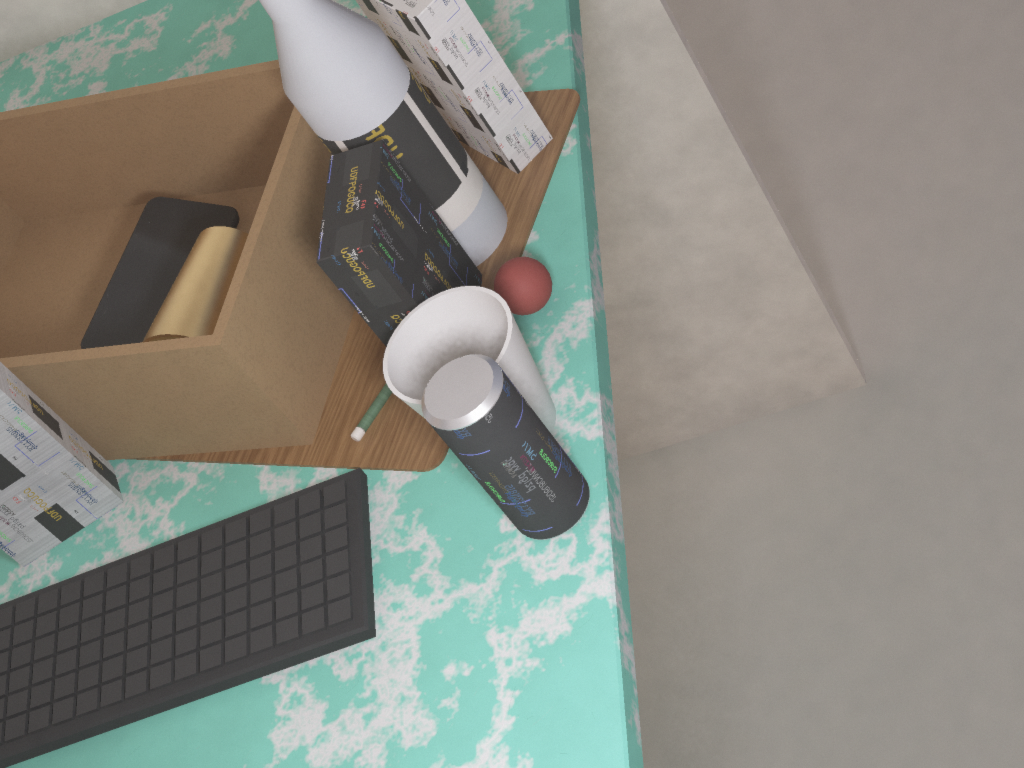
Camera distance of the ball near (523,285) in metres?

~1.32 m

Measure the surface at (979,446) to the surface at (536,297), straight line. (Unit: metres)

~0.97 m

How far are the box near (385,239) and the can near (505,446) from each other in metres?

~0.18 m

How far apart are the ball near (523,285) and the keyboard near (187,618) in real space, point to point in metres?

~0.31 m

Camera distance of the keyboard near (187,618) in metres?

~1.30 m

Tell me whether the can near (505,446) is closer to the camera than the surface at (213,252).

Yes

